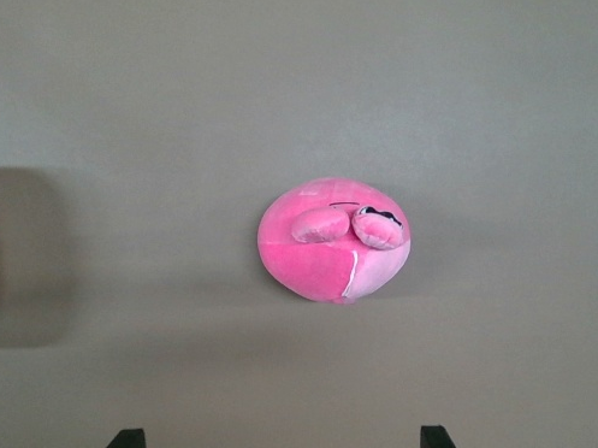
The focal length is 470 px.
<question>Where do I need to move, side to side and up and down, to be pointing at the toy at (333,241) (cm)? Leave out the unit. Positive means right and down.</question>
<answer>[3.5, -4.7]</answer>
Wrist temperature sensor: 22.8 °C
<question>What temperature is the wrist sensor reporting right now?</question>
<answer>The wrist sensor reads 22.8 °C.</answer>
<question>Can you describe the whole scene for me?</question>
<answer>A soft, rounded pink plush with two stubby protruding parts rests near the middle of a smooth grey surface. A blurry brownish shadow or shape appears at the left edge, and two dark tips, probably the gripper's, poke in at the bottom. Nothing else is lying around.</answer>
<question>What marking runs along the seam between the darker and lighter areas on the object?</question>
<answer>A white line</answer>
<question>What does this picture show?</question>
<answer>A round pink plush toy sits on a plain grey surface, seen from above.</answer>
<question>what's the forward distance to the toy at (333,241) from the fingertips along the gripper's axis
Report lengths in cm. Leave out the unit.</question>
<answer>34.4</answer>
